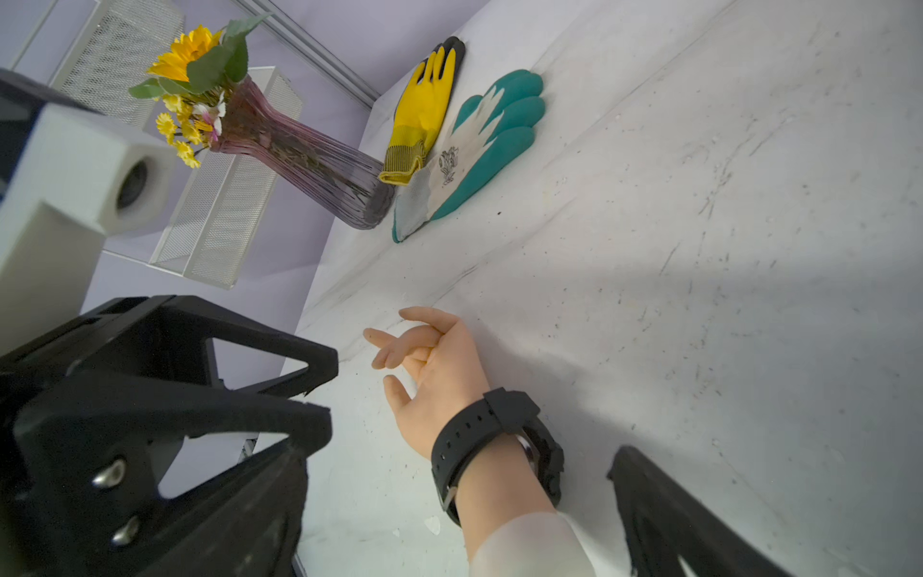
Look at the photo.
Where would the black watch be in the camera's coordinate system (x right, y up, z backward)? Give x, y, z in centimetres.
(2.6, -6.4, -17.0)
